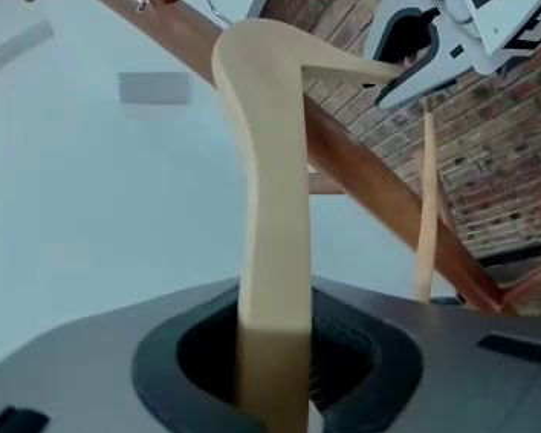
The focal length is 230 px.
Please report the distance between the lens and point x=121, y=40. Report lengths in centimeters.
Approx. 49.1cm

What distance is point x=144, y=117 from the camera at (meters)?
Approx. 0.611m

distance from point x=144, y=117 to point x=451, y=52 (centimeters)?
Approx. 74.8cm

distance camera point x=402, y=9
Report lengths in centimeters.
Approx. 13.2cm

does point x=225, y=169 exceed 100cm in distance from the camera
No

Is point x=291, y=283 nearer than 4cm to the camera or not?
No

